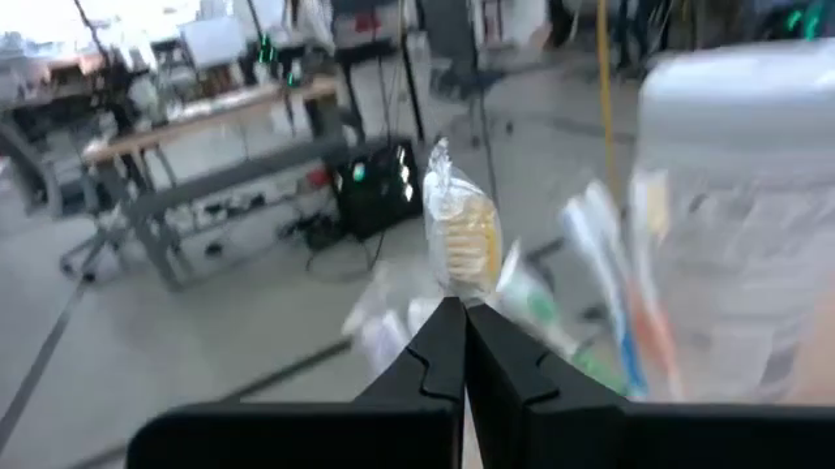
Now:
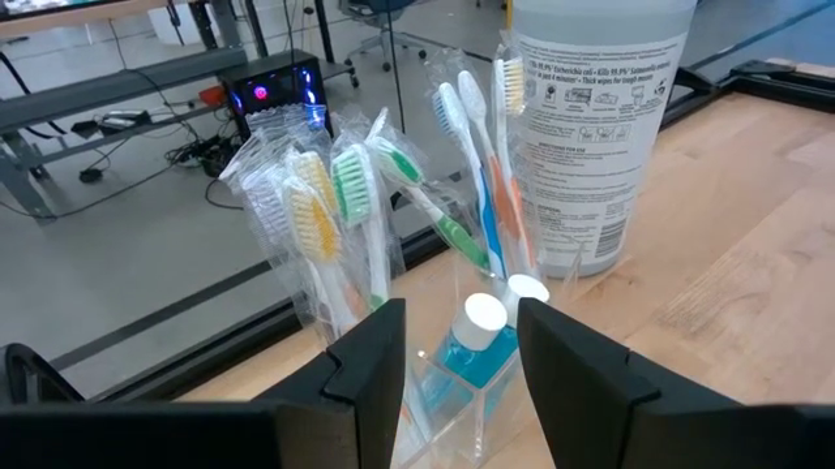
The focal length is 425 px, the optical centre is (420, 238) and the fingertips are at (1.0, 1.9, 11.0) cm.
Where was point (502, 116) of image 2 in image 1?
[643, 239]
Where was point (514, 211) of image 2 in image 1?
[661, 342]
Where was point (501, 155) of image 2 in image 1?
[643, 282]
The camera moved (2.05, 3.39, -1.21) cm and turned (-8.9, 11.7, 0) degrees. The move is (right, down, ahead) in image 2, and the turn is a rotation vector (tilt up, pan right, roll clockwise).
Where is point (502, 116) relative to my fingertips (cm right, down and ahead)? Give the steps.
Same point in image 1: (643, 239)
Lens distortion: small
Without the rotation = (643, 239) rotated by (8.9, -11.7, 0) degrees = (543, 175)
Parallax in y = 175 - 116 = 59 px
Pixels from centre = 175 - 238 = -63 px
Depth = (focal length · move down - pixels from centre · move ahead) / parallax = (425 · 3.39 - (-63) · (-1.21)) / 59 = (1440.75 - 76.23) / 59 = 1364.52 / 59 = 23.1 cm
Right of the camera = (x - centre x) · depth / focal length = (502 - 420) · 23.1 / 425 = 4.5 cm
Down from the camera = (y - centre y) · depth / focal length = (116 - 238) · 23.1 / 425 = -6.6 cm
From the fingertips = (right, down, depth) - fingertips = (4.5, -6.6, 23.1) - (1.0, 1.9, 11.0) = (3.5, -8.5, 12.1) cm
Is that point where the fingertips would close? no
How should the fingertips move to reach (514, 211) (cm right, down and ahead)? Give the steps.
Same point in image 1: (661, 342)
Lens distortion: small
Without the rotation = (661, 342) rotated by (8.9, -11.7, 0) degrees = (553, 268)
Parallax in y = 268 - 211 = 57 px
Pixels from centre = 268 - 238 = 30 px
Depth = (focal length · move down - pixels from centre · move ahead) / parallax = (425 · 3.39 - 30 · (-1.21)) / 57 = (1440.75 - (-36.3)) / 57 = 1477.05 / 57 = 25.9 cm
Right of the camera = (x - centre x) · depth / focal length = (514 - 420) · 25.9 / 425 = 5.7 cm
Down from the camera = (y - centre y) · depth / focal length = (211 - 238) · 25.9 / 425 = -1.6 cm
From the fingertips = (right, down, depth) - fingertips = (5.7, -1.6, 25.9) - (1.0, 1.9, 11.0) = (4.7, -3.5, 14.9) cm
Is that point where the fingertips would close? no
